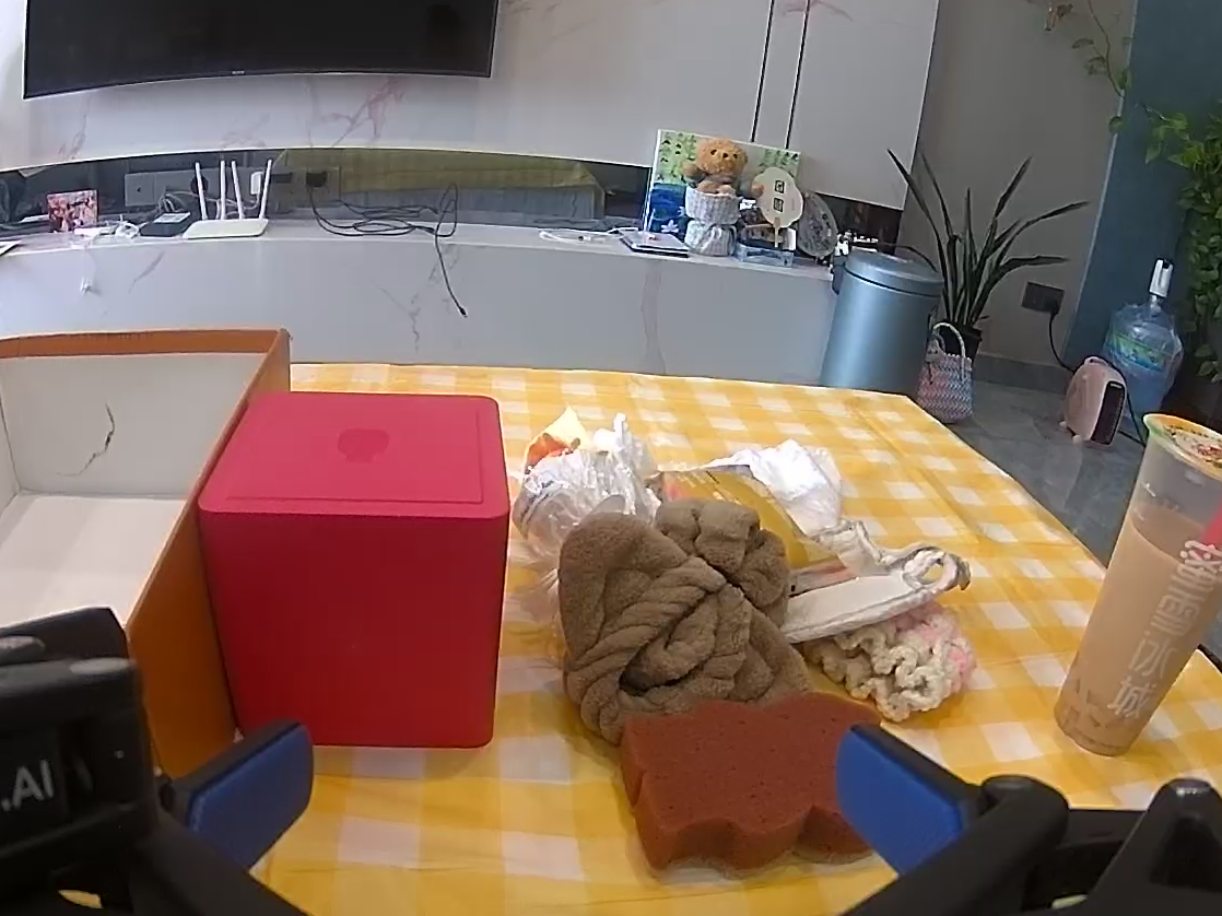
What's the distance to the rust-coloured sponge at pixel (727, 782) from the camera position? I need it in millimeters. 290 mm
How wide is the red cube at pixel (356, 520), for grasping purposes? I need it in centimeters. 10.7 cm
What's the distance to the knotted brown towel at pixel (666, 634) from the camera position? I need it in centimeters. 34.1 cm
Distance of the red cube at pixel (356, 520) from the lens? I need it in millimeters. 267 mm
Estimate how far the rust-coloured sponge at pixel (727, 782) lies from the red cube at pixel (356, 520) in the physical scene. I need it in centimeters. 16.3 cm
